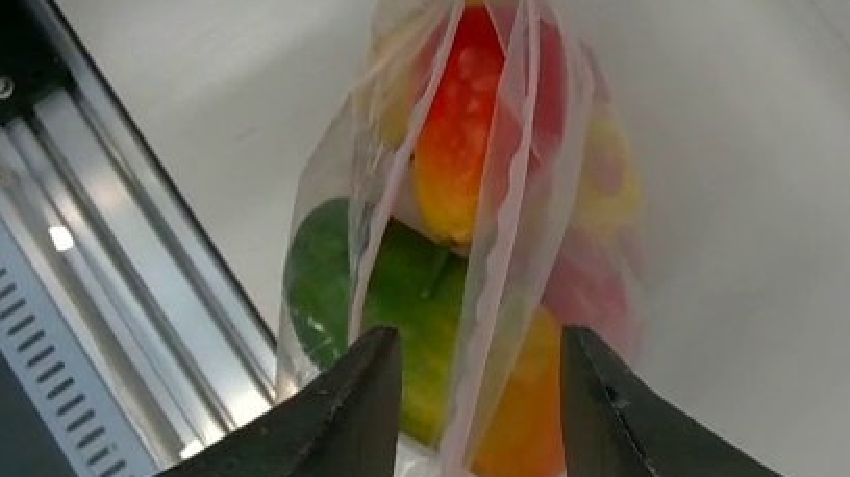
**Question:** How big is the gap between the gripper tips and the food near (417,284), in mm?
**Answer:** approx. 115 mm

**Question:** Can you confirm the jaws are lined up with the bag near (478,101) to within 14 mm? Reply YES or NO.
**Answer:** NO

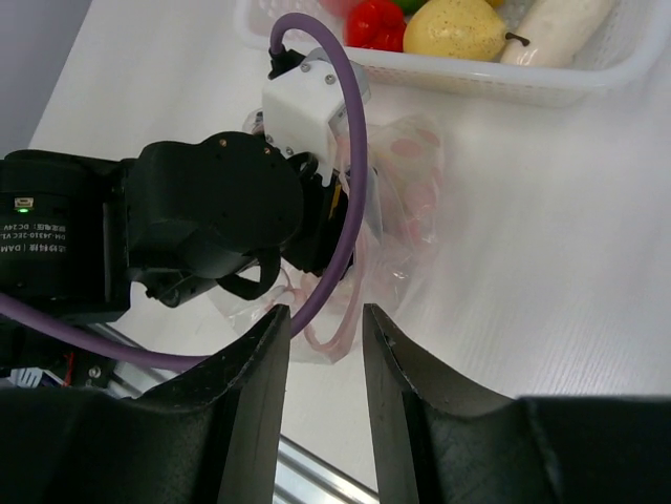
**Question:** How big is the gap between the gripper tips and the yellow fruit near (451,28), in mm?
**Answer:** approx. 298 mm

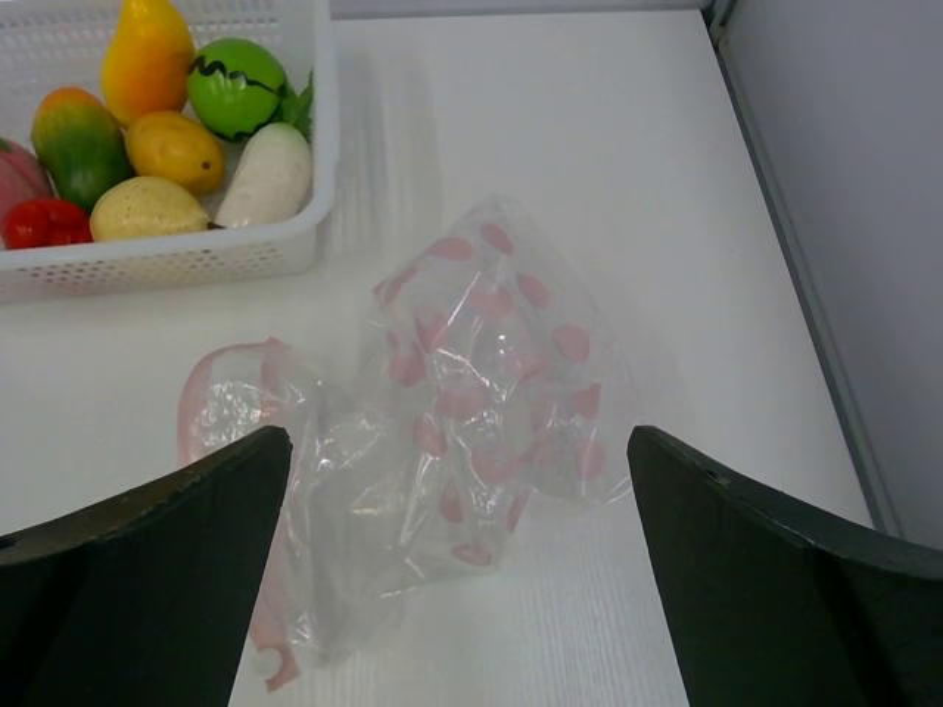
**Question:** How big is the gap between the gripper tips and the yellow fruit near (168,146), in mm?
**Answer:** approx. 420 mm

